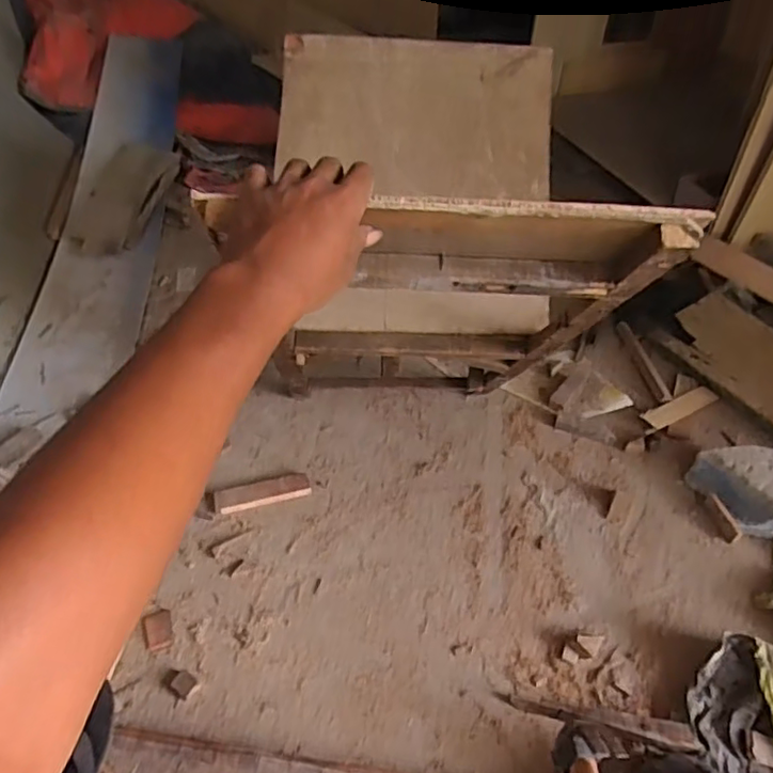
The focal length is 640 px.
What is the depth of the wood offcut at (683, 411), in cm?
113.5
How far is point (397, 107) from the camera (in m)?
0.783
